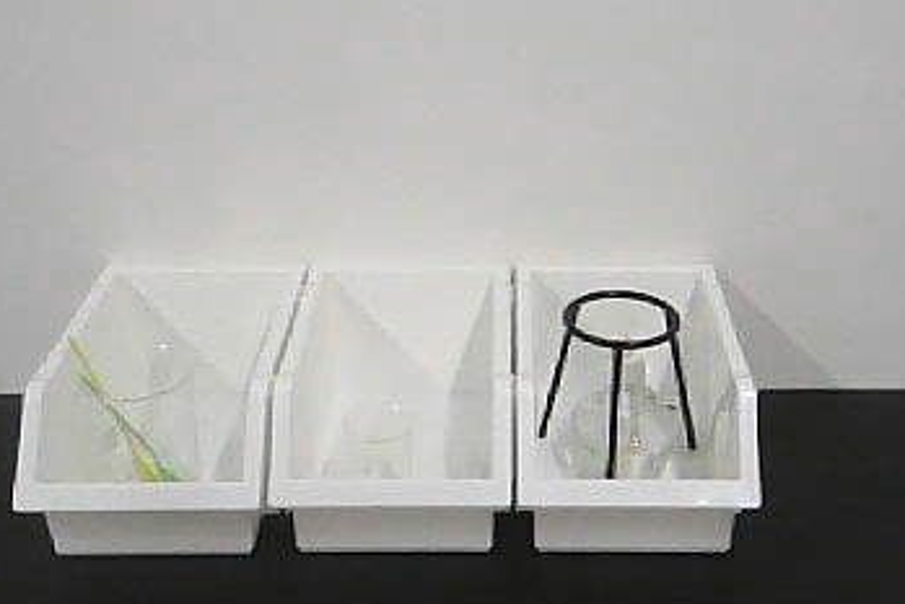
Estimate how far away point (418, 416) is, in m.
1.01
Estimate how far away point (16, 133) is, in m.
0.95
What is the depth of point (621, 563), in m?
0.84
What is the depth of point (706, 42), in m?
0.92
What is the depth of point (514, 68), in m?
0.93
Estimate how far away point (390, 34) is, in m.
0.92
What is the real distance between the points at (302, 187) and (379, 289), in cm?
9.8
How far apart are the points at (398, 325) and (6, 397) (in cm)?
32.9
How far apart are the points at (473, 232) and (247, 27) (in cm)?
22.5
